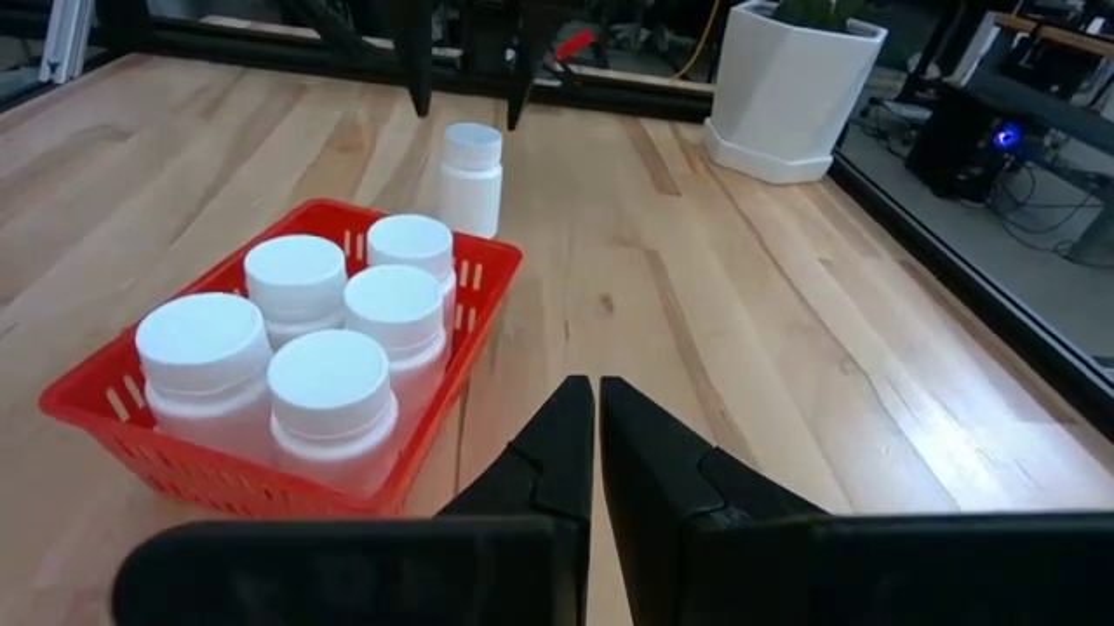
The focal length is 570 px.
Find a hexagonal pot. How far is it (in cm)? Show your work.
Position in the image: (792, 79)
Opposite edges: (718, 80), (850, 109)
Apparent size = √((850 − 718)² + (109 − 80)²) = 135 px
Real size ≈ 12.5 cm
Distance = focal length × real size ÷ apparent size = 570 × 12.5 ÷ 135 = 52.8 cm
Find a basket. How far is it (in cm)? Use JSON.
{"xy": [154, 439], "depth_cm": 16.9}
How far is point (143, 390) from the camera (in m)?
0.192
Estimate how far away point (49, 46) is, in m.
0.498
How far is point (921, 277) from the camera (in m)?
0.441
